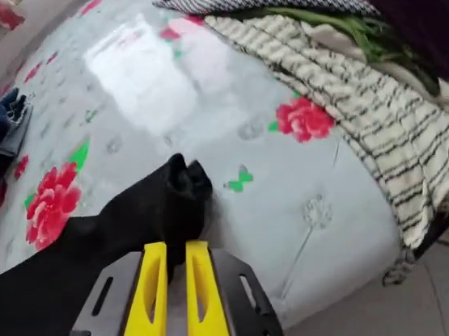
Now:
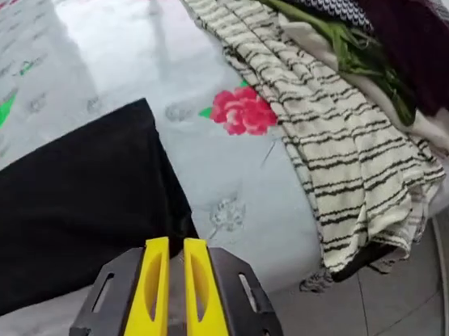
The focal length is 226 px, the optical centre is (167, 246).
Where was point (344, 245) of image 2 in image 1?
[417, 221]
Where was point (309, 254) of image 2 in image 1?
[390, 236]
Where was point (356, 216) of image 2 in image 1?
[421, 192]
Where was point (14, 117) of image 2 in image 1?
[94, 160]
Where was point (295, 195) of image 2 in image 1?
[368, 185]
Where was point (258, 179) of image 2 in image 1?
[333, 177]
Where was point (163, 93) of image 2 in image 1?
[229, 116]
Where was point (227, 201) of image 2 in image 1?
[315, 201]
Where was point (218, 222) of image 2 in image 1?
[311, 221]
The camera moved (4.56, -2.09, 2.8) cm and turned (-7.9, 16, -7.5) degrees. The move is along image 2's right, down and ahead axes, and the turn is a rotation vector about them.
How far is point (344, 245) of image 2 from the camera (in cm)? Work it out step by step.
Same point in image 1: (417, 221)
Lens distortion: too large to triangulate
Depth by eye ≈ 20.2 cm
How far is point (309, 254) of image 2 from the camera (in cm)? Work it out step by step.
Same point in image 1: (390, 236)
Lens distortion: too large to triangulate
Depth by eye ≈ 22.3 cm
